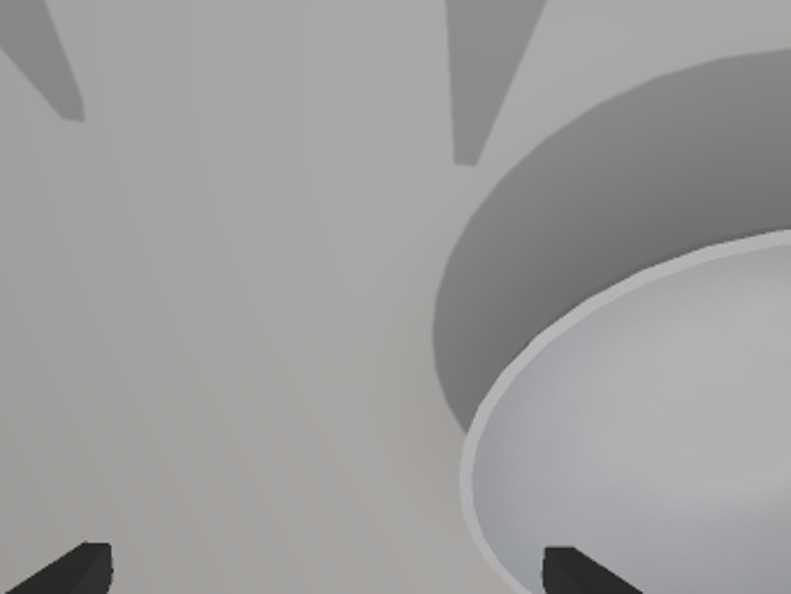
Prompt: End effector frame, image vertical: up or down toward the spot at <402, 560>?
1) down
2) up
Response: 1

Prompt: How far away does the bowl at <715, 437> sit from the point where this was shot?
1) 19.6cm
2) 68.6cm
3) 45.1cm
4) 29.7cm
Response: 1

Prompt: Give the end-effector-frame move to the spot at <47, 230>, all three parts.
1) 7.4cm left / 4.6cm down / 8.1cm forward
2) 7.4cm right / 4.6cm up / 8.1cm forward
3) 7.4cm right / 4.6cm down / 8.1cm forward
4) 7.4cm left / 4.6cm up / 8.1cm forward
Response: 4

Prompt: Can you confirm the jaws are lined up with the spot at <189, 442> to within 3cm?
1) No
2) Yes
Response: 1

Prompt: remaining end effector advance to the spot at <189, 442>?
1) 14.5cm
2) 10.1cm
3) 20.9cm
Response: 2

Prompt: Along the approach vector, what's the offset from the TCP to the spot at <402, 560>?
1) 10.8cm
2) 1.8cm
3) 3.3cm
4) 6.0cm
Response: 1

